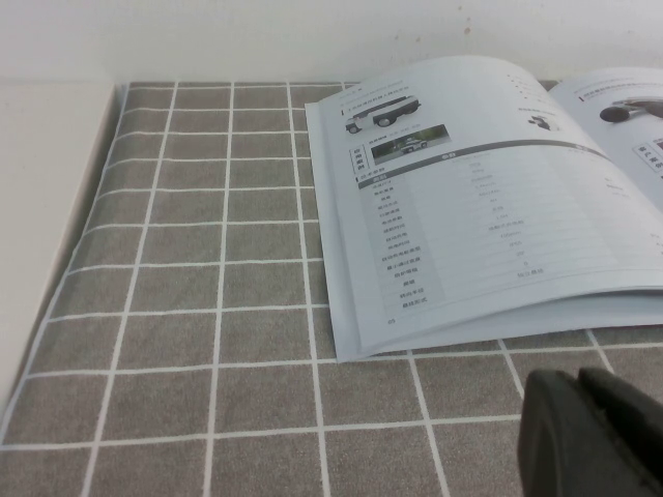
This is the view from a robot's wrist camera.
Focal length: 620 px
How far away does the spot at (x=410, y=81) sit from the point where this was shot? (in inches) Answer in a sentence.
The spot at (x=410, y=81) lies at roughly 20.4 in from the camera.
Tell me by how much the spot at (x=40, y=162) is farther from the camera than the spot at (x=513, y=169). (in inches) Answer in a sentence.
How much farther the spot at (x=40, y=162) is than the spot at (x=513, y=169) from the camera: 2.5 in.
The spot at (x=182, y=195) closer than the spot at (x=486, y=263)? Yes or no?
No
